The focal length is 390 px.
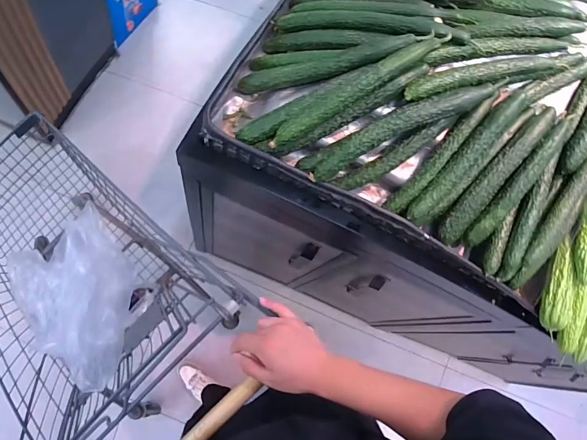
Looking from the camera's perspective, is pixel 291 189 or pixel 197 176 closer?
pixel 291 189

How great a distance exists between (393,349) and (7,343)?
60.29 inches

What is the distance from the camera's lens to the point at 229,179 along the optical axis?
72.6 centimetres

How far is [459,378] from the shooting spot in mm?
1658

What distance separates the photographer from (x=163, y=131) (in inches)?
68.80

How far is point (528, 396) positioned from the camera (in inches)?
67.49

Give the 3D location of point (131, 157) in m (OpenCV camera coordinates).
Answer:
(-0.738, -0.307, 1.661)

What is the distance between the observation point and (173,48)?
1793 mm

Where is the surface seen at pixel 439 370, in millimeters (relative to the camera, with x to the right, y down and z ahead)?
(695, 699, 1641)

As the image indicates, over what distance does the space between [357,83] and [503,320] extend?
62.0 centimetres

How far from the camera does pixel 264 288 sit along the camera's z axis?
1.421 metres

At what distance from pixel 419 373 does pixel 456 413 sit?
1.588m

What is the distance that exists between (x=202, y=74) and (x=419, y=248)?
1587 millimetres

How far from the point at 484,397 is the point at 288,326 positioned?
24.8cm

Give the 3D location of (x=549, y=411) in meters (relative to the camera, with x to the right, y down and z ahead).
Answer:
(1.573, 1.107, 1.763)

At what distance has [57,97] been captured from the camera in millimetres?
1317

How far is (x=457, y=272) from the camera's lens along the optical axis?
704 millimetres

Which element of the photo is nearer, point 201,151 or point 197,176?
point 201,151

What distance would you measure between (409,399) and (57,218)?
100.5 cm

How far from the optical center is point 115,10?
1453 mm
